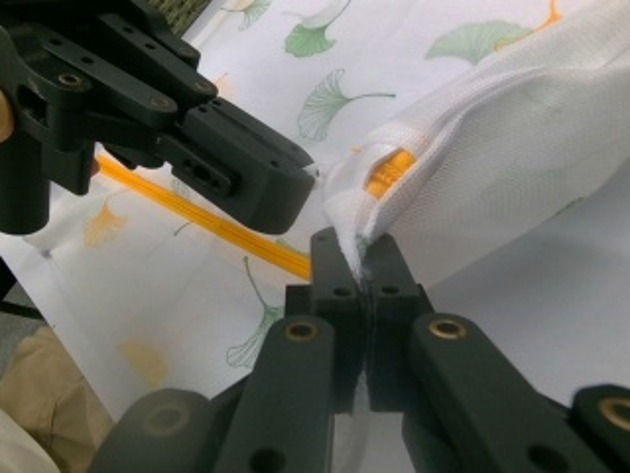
Relative to the camera, pixel 44,160 sits at a depth of 0.15 meters.
The range from the camera to pixel 577,89 is 0.12 meters.
The z-distance from the camera to pixel 166,298 is 0.24 meters.
The camera depth at pixel 410,144 is 0.11 meters.
Pixel 191,36 sits 0.40 meters from the camera.
The nearer to the camera, of pixel 514,146 and pixel 44,180, is pixel 514,146.
